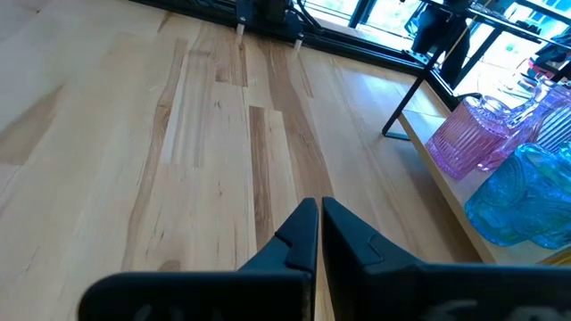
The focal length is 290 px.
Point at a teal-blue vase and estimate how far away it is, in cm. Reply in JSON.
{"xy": [518, 206], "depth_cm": 25.2}
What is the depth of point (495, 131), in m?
0.297
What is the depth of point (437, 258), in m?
0.296
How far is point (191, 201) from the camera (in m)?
0.250
